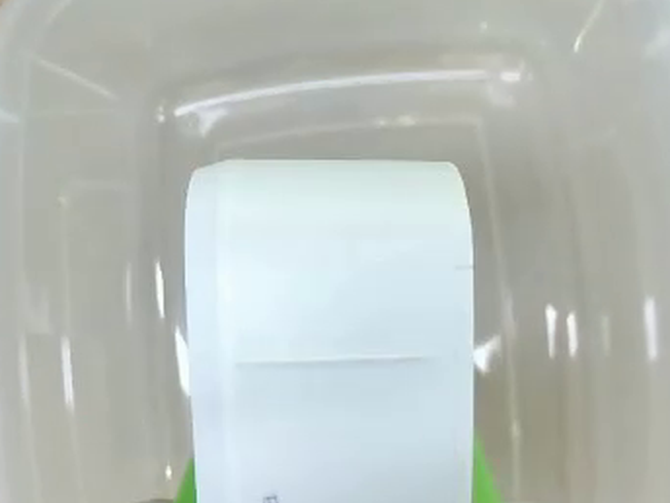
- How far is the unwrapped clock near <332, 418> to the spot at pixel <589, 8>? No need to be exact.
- The straight-line distance between the unwrapped clock near <332, 418> and the spot at pixel <589, 8> is 0.18 m.
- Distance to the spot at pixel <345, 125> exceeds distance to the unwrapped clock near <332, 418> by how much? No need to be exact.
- The additional distance from the camera to the spot at pixel <345, 125>, beyond the unwrapped clock near <332, 418>, is 0.19 m.
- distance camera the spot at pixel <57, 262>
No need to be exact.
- The spot at pixel <57, 262> lies at roughly 0.22 m from the camera.
